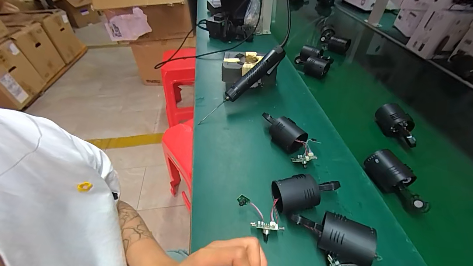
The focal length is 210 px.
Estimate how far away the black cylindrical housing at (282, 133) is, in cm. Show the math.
Edge pixels: (262, 114), (301, 147)
Real size parallel to the image plane ≈ 11.4 cm
Size in pixels = √((301 - 262)² + (147 - 114)²) = 51 px
Depth = focal length · real size / size in pixels = 210 · 11.4 / 51 = 46.9 cm
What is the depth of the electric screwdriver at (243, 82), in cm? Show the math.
Edge pixels: (198, 123), (285, 50)
Real size parallel to the image plane ≈ 29.8 cm
Size in pixels = √((285 - 198)² + (123 - 50)²) = 114 px
Depth = focal length · real size / size in pixels = 210 · 29.8 / 114 = 54.9 cm
